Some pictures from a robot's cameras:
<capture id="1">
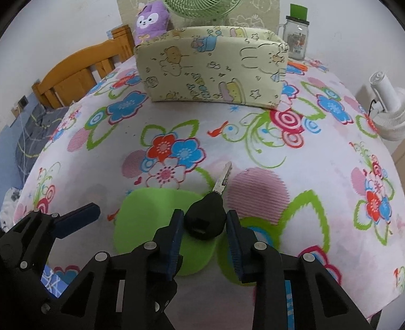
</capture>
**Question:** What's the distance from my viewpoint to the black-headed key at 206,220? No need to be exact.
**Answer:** I'd say 11 centimeters.

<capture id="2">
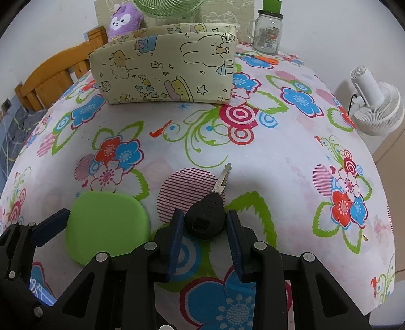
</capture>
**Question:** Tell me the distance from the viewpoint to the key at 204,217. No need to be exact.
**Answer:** Around 11 centimeters.

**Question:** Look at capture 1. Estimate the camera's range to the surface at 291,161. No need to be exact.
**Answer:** I'd estimate 16 centimeters.

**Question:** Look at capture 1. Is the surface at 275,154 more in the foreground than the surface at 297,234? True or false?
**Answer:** False.

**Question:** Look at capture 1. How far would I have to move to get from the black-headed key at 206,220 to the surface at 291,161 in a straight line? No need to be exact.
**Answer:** That's roughly 11 centimeters.

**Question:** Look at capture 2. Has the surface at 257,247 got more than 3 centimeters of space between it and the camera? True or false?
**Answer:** True.

